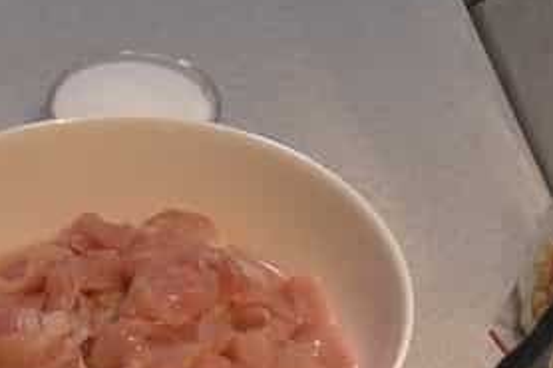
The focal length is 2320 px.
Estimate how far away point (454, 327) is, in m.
0.998
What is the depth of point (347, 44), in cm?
113.0
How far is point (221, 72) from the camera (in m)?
1.123
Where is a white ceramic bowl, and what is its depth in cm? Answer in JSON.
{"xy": [120, 187], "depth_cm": 100.3}
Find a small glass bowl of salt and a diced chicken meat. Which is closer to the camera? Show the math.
Small glass bowl of salt: at (136, 90), depth ≈ 109.0 cm
Diced chicken meat: at (122, 367), depth ≈ 91.9 cm
Depths: 91.9 < 109.0
Answer: diced chicken meat
